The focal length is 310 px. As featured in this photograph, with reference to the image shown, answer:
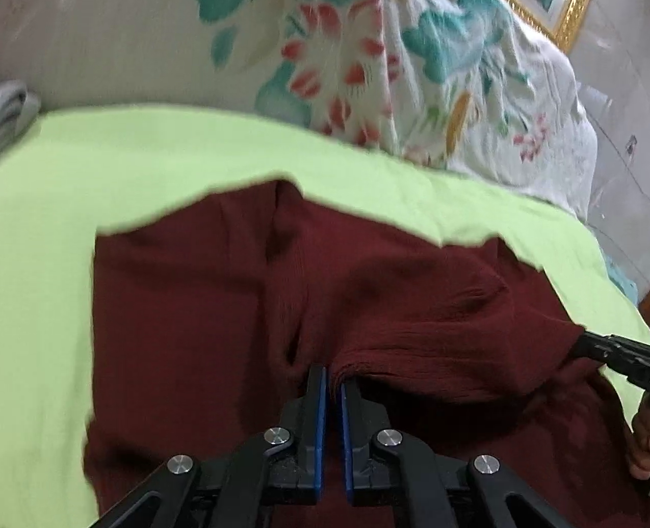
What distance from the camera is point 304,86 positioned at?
0.378 metres

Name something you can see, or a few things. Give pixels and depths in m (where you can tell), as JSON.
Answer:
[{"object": "floral quilt", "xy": [339, 54], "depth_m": 0.353}, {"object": "lime-green sheet", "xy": [33, 207]}]

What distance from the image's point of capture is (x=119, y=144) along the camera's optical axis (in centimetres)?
26.5

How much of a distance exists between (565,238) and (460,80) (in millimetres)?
426

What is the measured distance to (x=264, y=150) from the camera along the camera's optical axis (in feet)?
1.123

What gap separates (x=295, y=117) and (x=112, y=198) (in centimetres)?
27.3

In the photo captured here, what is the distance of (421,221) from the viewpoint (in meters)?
0.373

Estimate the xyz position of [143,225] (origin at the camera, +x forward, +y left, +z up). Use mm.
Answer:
(201, 131, 31)

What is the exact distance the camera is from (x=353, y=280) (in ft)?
0.560

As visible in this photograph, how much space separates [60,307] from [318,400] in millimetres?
180

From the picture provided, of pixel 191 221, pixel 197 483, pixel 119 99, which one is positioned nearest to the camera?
pixel 197 483

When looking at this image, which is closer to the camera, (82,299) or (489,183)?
(82,299)

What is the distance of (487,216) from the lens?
1.442 feet

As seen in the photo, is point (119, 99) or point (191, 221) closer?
point (191, 221)

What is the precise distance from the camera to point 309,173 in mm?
346

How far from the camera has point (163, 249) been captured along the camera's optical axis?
193mm

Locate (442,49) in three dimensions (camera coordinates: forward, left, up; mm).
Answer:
(390, -180, 344)

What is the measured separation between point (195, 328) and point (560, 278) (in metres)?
0.513
